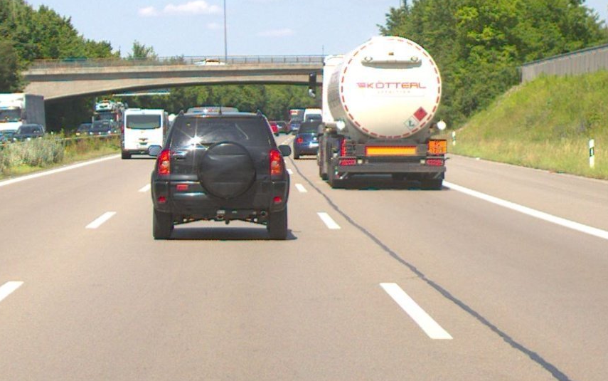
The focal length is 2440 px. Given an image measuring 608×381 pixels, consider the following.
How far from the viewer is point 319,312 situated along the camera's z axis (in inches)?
759

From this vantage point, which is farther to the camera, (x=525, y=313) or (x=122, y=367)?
(x=525, y=313)

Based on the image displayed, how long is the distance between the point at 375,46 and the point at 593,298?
31.7 m

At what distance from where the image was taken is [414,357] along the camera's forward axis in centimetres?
1582

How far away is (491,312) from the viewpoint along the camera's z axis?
1972 centimetres

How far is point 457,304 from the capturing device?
2049cm

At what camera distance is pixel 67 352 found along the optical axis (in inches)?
632

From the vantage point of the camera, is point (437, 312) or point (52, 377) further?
point (437, 312)

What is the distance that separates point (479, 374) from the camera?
14.9m

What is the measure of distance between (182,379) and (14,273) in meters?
9.83

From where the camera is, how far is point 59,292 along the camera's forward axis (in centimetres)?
2160

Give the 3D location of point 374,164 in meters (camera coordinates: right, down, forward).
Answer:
(1.53, -0.55, 52.96)

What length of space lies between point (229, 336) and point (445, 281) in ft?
20.4

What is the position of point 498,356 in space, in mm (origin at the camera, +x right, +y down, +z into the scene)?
(1270, 1080, 16041)

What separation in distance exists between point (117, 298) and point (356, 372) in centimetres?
638

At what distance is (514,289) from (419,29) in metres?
31.3

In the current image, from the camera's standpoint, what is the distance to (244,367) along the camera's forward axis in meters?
15.1

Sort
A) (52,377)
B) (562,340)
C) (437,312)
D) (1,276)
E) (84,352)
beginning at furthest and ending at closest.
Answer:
(1,276) → (437,312) → (562,340) → (84,352) → (52,377)

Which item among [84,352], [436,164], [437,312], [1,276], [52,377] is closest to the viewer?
[52,377]

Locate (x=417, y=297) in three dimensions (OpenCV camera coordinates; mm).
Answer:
(980, 916, 21117)

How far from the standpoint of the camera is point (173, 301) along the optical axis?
20431 mm

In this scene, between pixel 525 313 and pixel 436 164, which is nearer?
pixel 525 313

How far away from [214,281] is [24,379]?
8.75m
